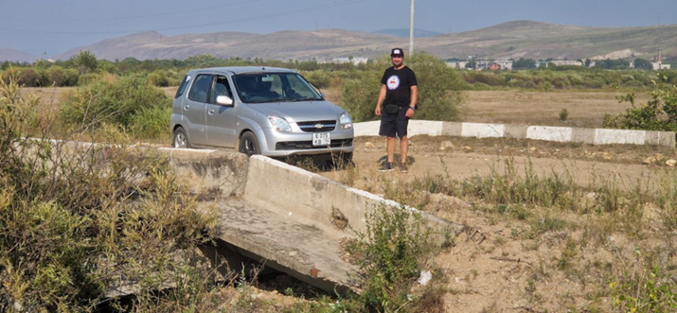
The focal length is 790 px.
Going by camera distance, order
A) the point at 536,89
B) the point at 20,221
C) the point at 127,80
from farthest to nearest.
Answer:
the point at 536,89 → the point at 127,80 → the point at 20,221

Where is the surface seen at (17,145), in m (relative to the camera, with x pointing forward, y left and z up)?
(7.75, 3.14, 0.11)

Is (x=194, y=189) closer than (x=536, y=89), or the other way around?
(x=194, y=189)

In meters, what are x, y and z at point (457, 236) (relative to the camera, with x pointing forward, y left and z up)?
(7.85, -1.18, -0.80)

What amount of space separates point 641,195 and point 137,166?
5.67 meters

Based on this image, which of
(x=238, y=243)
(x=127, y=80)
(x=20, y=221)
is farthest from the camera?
(x=127, y=80)

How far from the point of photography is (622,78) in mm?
67312

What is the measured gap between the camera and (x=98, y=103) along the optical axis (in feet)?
61.4

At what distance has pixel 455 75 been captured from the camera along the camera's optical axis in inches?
870

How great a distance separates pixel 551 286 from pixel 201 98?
7.94m

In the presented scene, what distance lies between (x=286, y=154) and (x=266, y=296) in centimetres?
365

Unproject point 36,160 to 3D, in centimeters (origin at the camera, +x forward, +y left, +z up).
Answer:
(775, 296, -4)

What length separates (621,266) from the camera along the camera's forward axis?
23.2ft

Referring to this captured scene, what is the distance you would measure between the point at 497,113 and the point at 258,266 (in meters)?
23.3

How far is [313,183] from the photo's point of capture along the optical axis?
9148 millimetres

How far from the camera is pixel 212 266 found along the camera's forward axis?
869cm

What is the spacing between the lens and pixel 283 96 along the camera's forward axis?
1275 centimetres

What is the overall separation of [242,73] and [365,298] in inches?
269

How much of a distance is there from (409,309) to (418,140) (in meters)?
11.0

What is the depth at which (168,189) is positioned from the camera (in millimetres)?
8047

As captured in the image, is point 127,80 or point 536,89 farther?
point 536,89

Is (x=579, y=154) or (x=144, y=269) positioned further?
(x=579, y=154)

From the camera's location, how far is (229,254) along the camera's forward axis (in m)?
8.81
